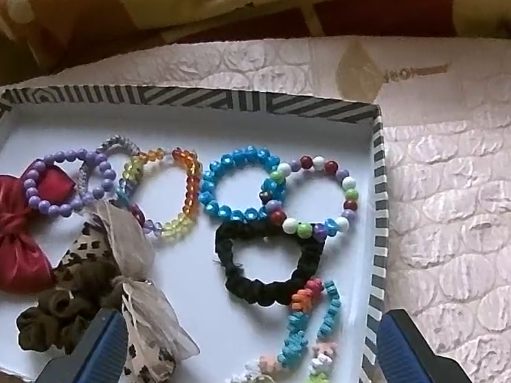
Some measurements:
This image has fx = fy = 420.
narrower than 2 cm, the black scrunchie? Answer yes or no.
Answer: No.
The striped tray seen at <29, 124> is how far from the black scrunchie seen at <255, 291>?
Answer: 26.4 cm.
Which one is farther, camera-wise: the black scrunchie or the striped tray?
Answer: The striped tray.
